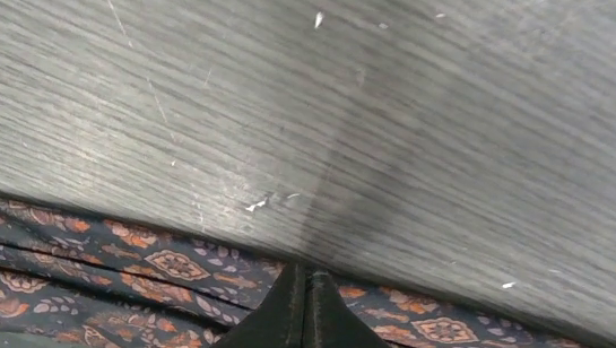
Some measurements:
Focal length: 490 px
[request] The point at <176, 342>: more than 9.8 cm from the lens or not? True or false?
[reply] true
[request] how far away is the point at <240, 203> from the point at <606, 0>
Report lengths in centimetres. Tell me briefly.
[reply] Around 9.9 cm, point to point.
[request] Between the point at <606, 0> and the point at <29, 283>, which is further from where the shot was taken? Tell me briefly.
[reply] The point at <29, 283>, I'd say.
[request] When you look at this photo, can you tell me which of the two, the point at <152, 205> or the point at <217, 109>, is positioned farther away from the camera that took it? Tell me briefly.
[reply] That's the point at <152, 205>.
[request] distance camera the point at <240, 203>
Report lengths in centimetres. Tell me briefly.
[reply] Estimated at 14.2 cm.
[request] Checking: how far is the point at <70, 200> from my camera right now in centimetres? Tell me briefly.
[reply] About 15.4 cm from the camera.
